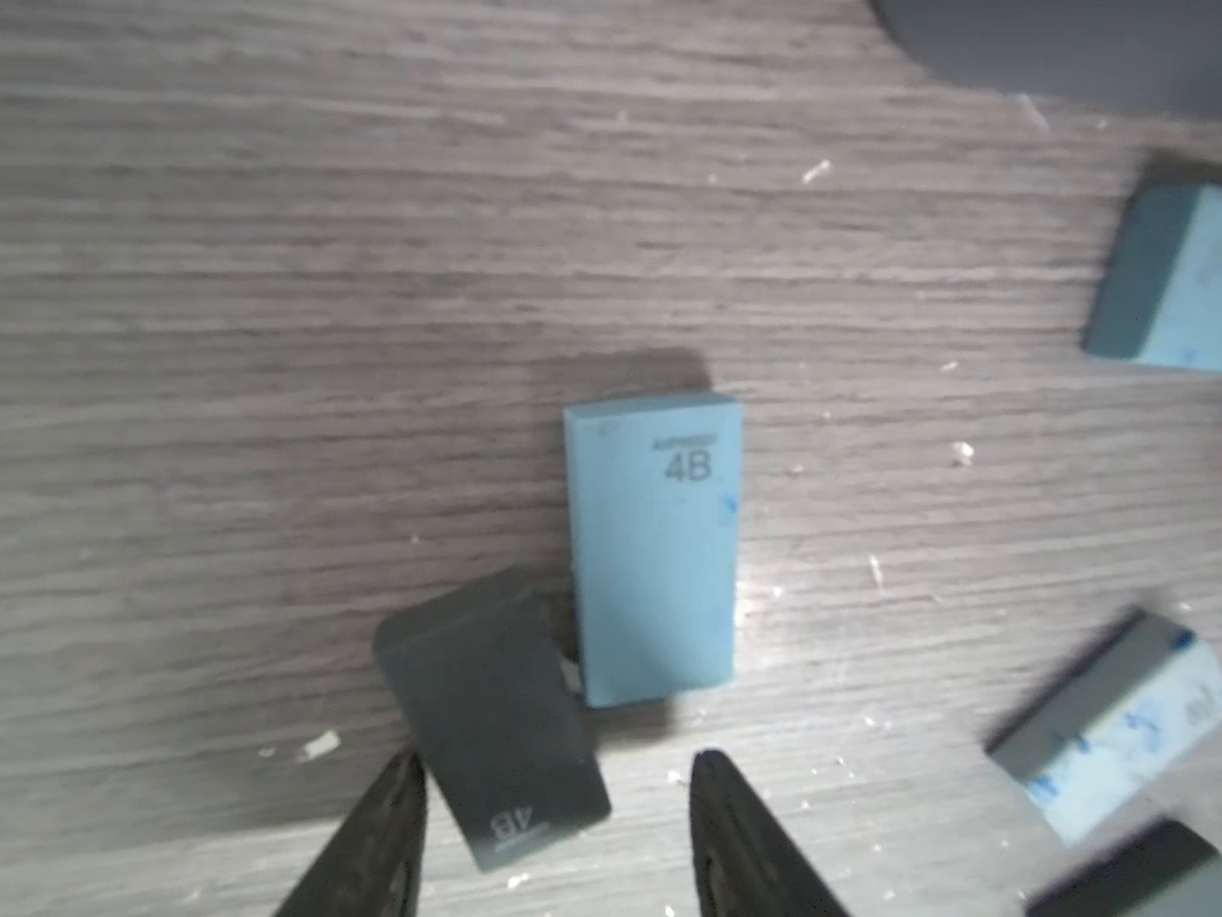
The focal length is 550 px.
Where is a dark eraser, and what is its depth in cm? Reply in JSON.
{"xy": [508, 790], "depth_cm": 8.4}
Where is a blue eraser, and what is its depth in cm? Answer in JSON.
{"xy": [651, 450], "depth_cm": 7.7}
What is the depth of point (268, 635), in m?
0.085
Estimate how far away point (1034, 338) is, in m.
0.093
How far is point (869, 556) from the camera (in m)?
0.100
